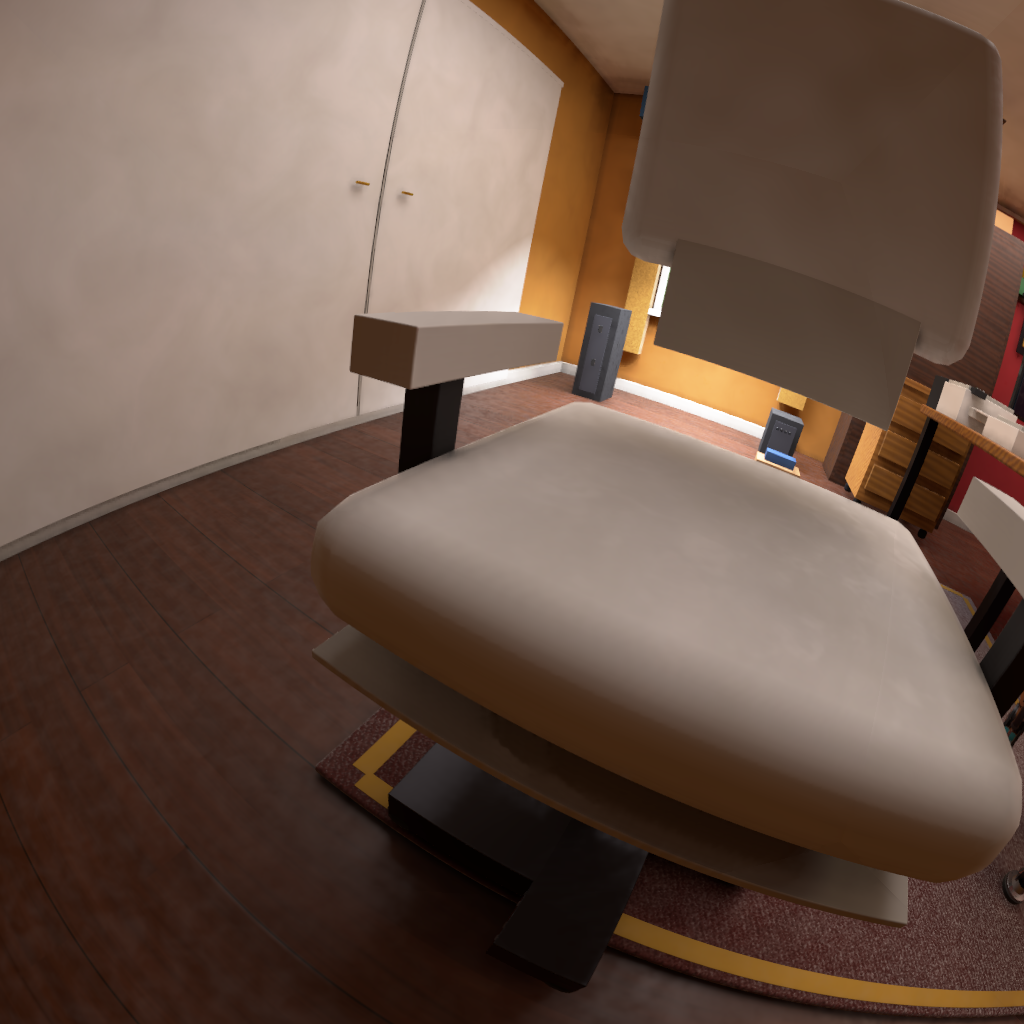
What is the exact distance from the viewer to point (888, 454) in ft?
7.26

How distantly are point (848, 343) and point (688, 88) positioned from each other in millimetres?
423

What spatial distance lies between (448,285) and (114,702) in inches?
92.96

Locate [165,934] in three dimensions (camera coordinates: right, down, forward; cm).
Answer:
(-50.5, 61.6, 38.4)

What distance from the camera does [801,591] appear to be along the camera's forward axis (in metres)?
0.33

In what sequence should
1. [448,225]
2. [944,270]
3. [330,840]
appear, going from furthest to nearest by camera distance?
[448,225] > [330,840] > [944,270]

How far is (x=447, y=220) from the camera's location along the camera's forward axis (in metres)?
2.14

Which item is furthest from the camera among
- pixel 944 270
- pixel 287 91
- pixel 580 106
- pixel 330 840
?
pixel 580 106

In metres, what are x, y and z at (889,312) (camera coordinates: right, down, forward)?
(0.494, -0.261, 0.466)

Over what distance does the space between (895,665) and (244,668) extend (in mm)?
1075

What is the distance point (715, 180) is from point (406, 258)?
185.1cm

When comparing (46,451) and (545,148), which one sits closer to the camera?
(46,451)

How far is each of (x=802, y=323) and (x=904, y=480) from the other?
2.31m

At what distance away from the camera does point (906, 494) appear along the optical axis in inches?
80.28

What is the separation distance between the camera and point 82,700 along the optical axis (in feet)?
2.20

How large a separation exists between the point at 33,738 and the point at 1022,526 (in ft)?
4.86

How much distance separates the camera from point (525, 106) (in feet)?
7.17

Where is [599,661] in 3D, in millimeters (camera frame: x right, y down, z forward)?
(48, 83, 258)

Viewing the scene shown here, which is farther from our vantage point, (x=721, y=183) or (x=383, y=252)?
(x=383, y=252)

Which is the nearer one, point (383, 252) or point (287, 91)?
point (287, 91)

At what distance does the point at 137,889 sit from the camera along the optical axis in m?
0.42

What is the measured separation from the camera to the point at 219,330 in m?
1.38

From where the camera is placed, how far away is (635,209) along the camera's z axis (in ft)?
1.93
